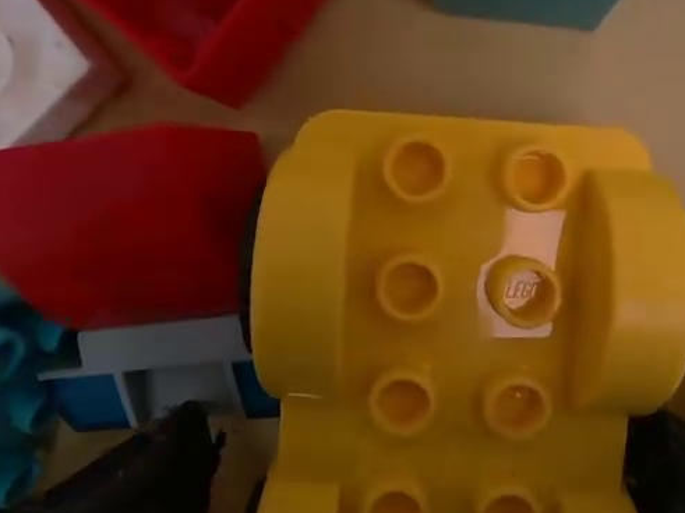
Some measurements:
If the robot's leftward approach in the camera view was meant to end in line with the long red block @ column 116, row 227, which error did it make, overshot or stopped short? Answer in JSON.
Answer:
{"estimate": "stopped short"}
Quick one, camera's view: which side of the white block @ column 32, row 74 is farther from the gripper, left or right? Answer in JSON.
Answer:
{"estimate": "left"}
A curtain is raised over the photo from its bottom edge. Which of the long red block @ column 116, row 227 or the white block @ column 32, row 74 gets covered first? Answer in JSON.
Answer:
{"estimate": "the long red block"}
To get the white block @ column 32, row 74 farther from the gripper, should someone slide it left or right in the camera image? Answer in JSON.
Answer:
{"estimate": "left"}
